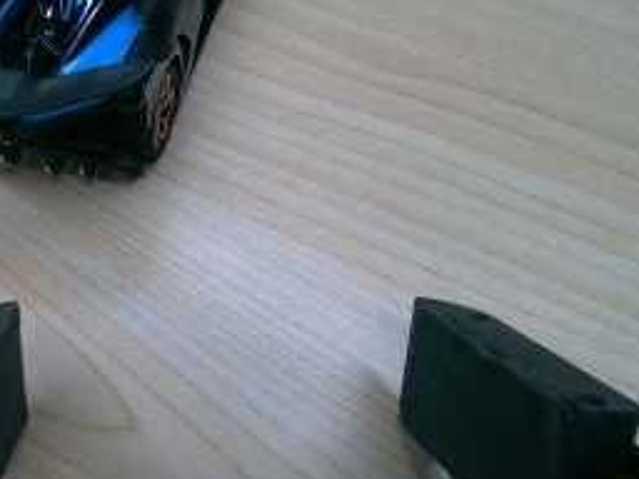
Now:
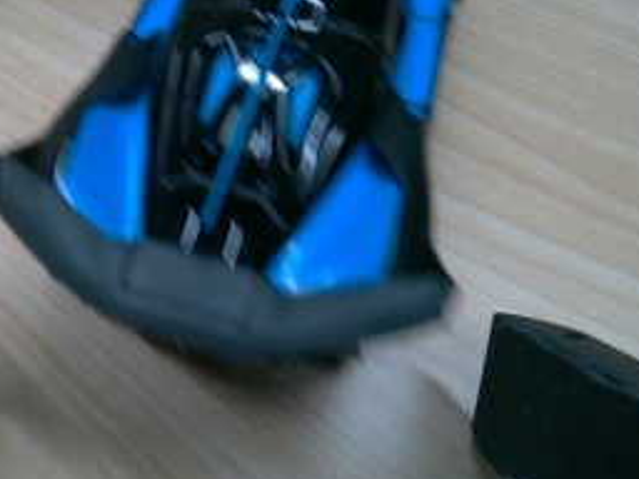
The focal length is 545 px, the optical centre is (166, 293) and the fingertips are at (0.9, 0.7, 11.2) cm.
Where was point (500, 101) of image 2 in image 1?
[292, 7]
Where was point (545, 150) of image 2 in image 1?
[320, 38]
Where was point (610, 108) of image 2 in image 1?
[376, 8]
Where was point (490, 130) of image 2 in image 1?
[280, 27]
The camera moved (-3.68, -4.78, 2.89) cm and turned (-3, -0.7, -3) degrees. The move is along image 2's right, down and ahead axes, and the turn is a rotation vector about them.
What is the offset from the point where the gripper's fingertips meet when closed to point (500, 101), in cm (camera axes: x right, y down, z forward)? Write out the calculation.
In image 1: (292, 7)
Lens distortion: small
Corrected for the turn = (292, 7) rotated by (3, 0.7, 3) degrees = (319, -24)
Shift in x = 319 - 500 = -181 px
Pixels from centre = 319 - 166 = 153 px
Depth = (focal length × move right - pixels from centre × move ahead) / shift = (545 × (-3.68) - 153 × 2.89) / (-181) = (-2005.6 - 442.17) / (-181) = -2447.77 / (-181) = 13.5 cm
Right of the camera = (x - centre x) × depth / focal length = (500 - 166) × 13.5 / 545 = 8.3 cm
Down from the camera = (y - centre y) × depth / focal length = (101 - 293) × 13.5 / 545 = -4.8 cm
From the fingertips = (right, down, depth) - fingertips = (8.3, -4.8, 13.5) - (0.9, 0.7, 11.2) = (7.4, -5.5, 2.3) cm
Would closing now pinch that exact spot? no
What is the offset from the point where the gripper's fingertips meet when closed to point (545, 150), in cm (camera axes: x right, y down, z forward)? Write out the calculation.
In image 1: (320, 38)
Lens distortion: small
Corrected for the turn = (320, 38) rotated by (3, 0.7, 3) degrees = (346, 10)
Shift in x = 346 - 545 = -199 px
Pixels from centre = 346 - 166 = 180 px
Depth = (focal length × move right - pixels from centre × move ahead) / shift = (545 × (-3.68) - 180 × 2.89) / (-199) = (-2005.6 - 520.2) / (-199) = -2525.8 / (-199) = 12.7 cm
Right of the camera = (x - centre x) × depth / focal length = (545 - 166) × 12.7 / 545 = 8.8 cm
Down from the camera = (y - centre y) × depth / focal length = (150 - 293) × 12.7 / 545 = -3.3 cm
From the fingertips = (right, down, depth) - fingertips = (8.8, -3.3, 12.7) - (0.9, 0.7, 11.2) = (7.9, -4.0, 1.5) cm
Would closing now pinch that exact spot? no
